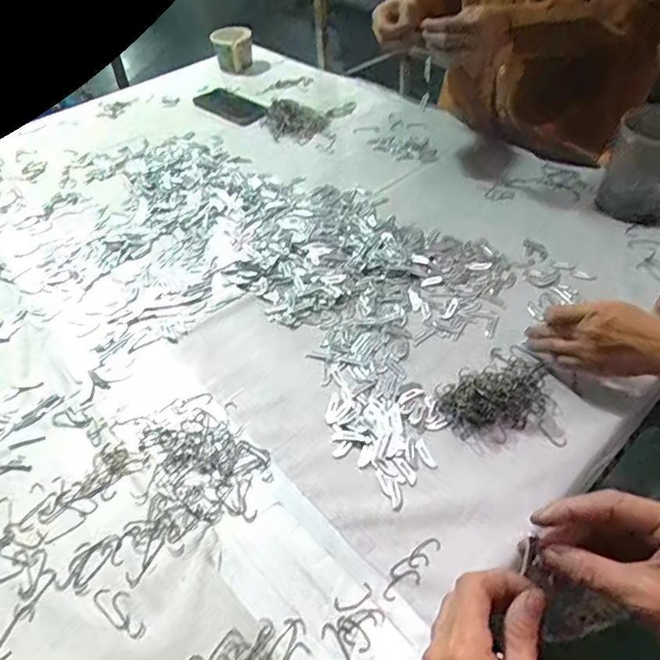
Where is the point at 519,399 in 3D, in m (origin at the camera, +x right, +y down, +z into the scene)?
(0.202, 0.075, 0.580)

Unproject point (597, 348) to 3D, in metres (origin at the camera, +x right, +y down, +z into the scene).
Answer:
(0.281, 0.019, 0.570)

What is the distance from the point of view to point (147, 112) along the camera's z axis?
1174 mm

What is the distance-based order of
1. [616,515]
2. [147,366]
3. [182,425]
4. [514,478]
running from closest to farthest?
[616,515]
[514,478]
[182,425]
[147,366]

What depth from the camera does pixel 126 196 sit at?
941 mm

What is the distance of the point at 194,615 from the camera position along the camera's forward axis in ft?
1.538

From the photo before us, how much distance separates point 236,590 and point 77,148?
93.5 centimetres

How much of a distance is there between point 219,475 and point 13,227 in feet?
2.047

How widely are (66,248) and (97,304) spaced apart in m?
0.161

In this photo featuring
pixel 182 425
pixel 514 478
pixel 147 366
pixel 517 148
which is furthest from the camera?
pixel 517 148

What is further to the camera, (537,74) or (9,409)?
(537,74)

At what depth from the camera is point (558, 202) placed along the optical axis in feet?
2.957

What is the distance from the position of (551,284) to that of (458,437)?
29.4cm

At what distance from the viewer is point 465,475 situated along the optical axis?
54.6cm

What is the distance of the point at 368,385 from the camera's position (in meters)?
0.627

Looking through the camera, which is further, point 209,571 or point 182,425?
point 182,425

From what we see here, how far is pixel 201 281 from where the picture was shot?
0.774m

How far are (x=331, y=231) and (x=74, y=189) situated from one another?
49.0cm

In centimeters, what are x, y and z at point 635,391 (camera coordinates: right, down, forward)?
(33.8, 6.8, 60.1)

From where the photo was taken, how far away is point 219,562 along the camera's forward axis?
498 millimetres

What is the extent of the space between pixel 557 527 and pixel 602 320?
318mm

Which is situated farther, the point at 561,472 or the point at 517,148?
the point at 517,148

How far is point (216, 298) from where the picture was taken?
749mm
